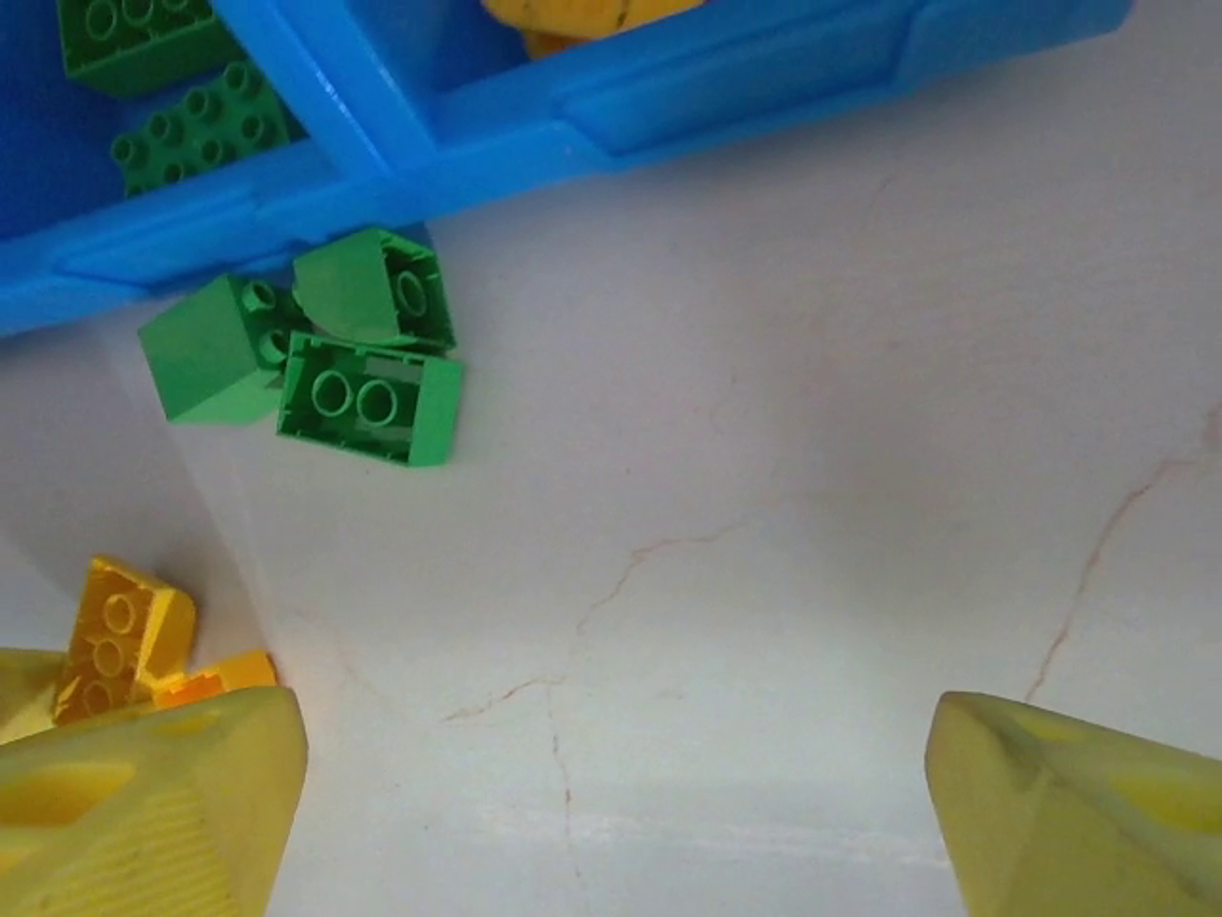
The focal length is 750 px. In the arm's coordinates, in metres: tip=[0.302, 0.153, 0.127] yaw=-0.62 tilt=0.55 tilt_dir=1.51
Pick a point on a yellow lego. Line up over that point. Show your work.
Yellow lego: pixel (134, 635)
Going straight down, the gripper lands at: (746, 579)
Offset right in the picture ≈ -0.192 m
Offset up in the picture ≈ -0.027 m
Picture right, in the arm's axes = (cos(yaw), sin(yaw)) = (cos(-0.62), sin(-0.62)) = (0.814, -0.581)
Picture up, in the arm's axes = (-sin(yaw), cos(yaw)) = (0.581, 0.814)
Move = offset right × picture right + offset up × picture up = -0.192 × (0.814, -0.581) + (-0.027) × (0.581, 0.814) = (-0.172, 0.090) m
Target = tip + move = (0.302, 0.153) + (-0.172, 0.090) = (0.130, 0.243) m
Distance to move = √((-0.172)² + 0.090²) = 0.194 m
Lined up already (within 0.02 m)? 0.194 ≥ 0.02, so no
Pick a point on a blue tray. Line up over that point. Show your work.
Blue tray: pixel (430, 119)
Going straight down, the gripper lands at: (746, 579)
Offset right in the picture ≈ -0.061 m
Offset up in the picture ≈ 0.105 m
Picture right, in the arm's axes = (cos(yaw), sin(yaw)) = (cos(-0.62), sin(-0.62)) = (0.814, -0.581)
Picture up, in the arm's axes = (-sin(yaw), cos(yaw)) = (0.581, 0.814)
Move = offset right × picture right + offset up × picture up = -0.061 × (0.814, -0.581) + 0.105 × (0.581, 0.814) = (0.011, 0.121) m
Target = tip + move = (0.302, 0.153) + (0.011, 0.121) = (0.313, 0.274) m
Distance to move = √(0.011² + 0.121²) = 0.121 m
Lined up already (within 0.02 m)? 0.121 ≥ 0.02, so no
